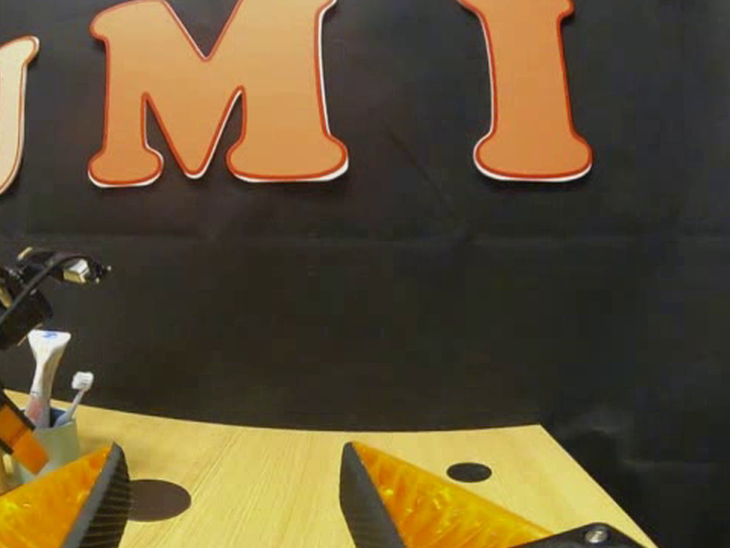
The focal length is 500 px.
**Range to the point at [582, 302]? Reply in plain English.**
The z-distance from the camera to the point at [582, 302] is 57.2 centimetres.

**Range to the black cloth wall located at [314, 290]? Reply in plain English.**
The z-distance from the camera to the black cloth wall located at [314, 290] is 59.5 centimetres.

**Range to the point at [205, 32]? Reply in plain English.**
The z-distance from the camera to the point at [205, 32] is 53.4 centimetres.

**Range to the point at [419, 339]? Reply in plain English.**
The z-distance from the camera to the point at [419, 339] is 60.2 centimetres.

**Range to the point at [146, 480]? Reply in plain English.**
The z-distance from the camera to the point at [146, 480] is 45.4 centimetres.

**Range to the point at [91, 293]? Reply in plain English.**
The z-distance from the camera to the point at [91, 293] is 61.3 centimetres.

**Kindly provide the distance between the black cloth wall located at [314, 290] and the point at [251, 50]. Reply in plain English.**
From the black cloth wall located at [314, 290] to the point at [251, 50] it is 34.9 centimetres.

